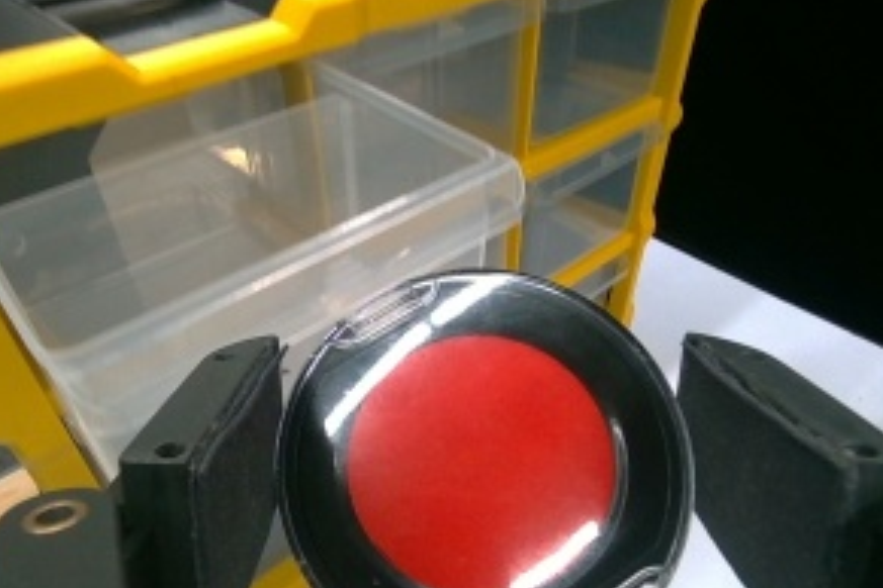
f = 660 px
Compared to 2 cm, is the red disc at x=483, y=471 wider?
yes
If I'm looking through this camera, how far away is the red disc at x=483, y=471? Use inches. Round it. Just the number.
3
